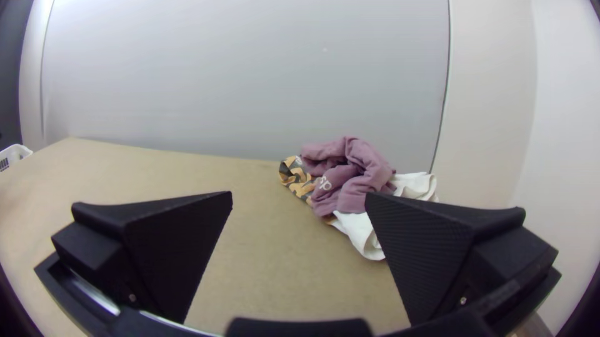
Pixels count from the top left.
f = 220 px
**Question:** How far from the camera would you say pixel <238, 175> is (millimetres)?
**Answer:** 464 millimetres

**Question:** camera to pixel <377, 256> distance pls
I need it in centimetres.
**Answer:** 21.8 centimetres

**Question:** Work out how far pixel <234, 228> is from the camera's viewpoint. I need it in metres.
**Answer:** 0.288 metres

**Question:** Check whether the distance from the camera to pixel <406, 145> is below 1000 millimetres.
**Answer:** yes

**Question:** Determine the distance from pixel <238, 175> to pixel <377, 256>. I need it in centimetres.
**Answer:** 34.3 centimetres

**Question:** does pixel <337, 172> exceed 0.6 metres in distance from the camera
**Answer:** no

